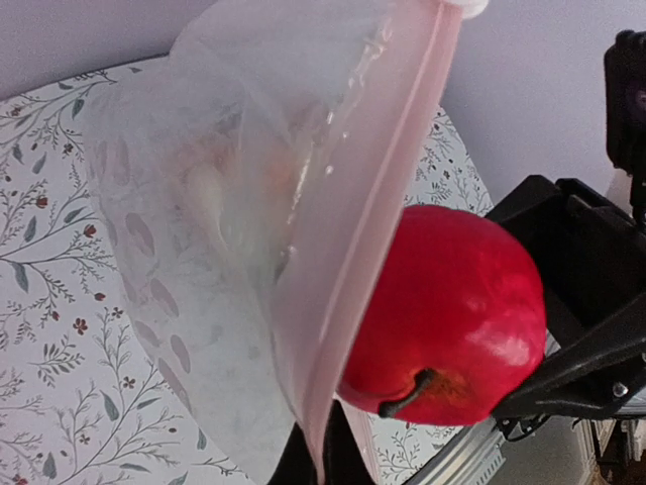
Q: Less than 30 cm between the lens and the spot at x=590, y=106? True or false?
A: false
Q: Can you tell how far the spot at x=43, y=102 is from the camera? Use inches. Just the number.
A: 12.9
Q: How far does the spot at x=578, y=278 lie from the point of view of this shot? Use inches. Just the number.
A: 5.1
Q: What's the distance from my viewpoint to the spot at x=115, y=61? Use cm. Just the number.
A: 39.1
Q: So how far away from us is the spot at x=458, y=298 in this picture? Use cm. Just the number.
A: 7.5
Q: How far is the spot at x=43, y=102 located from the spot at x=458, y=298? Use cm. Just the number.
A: 50.8
